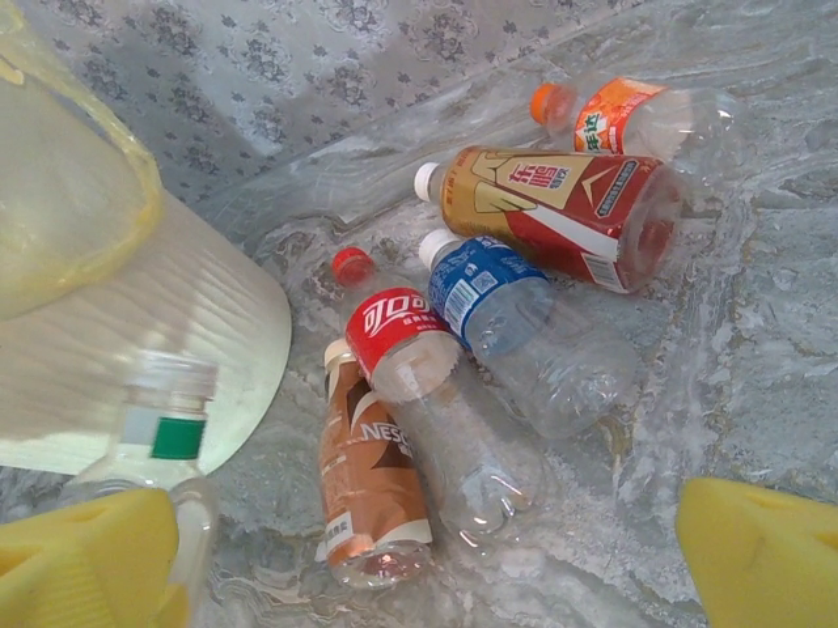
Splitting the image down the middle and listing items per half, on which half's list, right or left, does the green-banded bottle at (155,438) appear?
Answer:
left
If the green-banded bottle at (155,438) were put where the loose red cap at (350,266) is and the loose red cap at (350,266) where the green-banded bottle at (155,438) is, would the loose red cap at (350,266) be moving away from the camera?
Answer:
no
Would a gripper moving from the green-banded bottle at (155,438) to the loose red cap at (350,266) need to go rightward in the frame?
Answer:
yes
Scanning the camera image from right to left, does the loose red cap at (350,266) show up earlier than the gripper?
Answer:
no
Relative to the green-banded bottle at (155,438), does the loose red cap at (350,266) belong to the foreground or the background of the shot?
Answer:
the background
